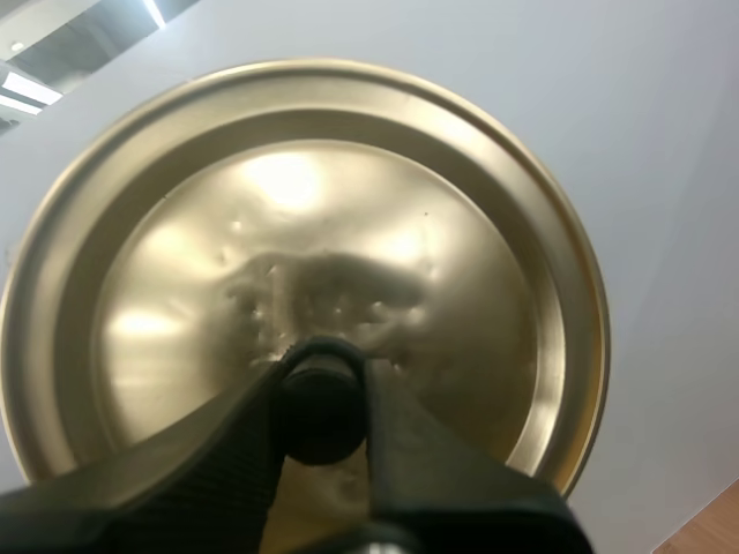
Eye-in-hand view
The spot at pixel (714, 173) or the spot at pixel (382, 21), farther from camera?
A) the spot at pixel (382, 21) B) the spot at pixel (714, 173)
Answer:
B
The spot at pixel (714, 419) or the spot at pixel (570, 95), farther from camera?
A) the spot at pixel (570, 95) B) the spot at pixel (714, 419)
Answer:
B
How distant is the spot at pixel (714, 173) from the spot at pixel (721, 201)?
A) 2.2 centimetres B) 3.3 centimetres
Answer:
B
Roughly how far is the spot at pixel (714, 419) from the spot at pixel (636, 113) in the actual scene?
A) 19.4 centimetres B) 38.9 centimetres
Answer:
B
